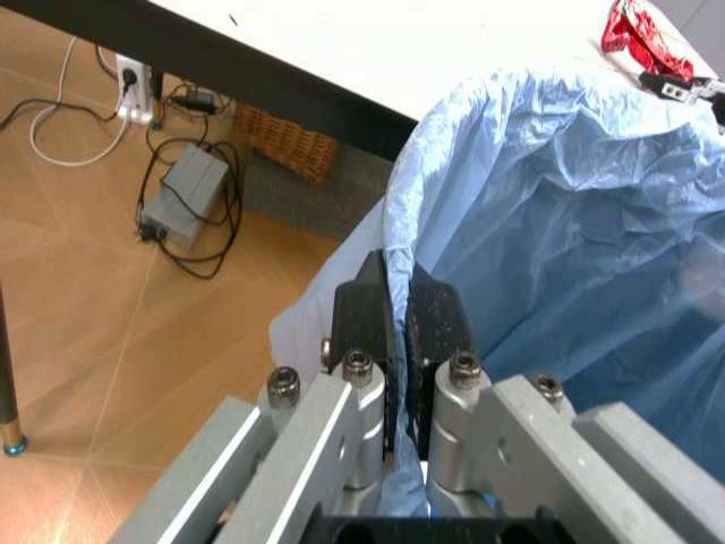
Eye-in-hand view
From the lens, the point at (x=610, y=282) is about 20.1 cm away.
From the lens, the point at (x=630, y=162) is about 16.7 cm away.
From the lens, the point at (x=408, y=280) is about 10.4 cm away.
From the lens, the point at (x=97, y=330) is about 80.4 cm away.
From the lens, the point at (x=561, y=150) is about 16.5 cm away.
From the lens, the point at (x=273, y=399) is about 8.6 cm away.
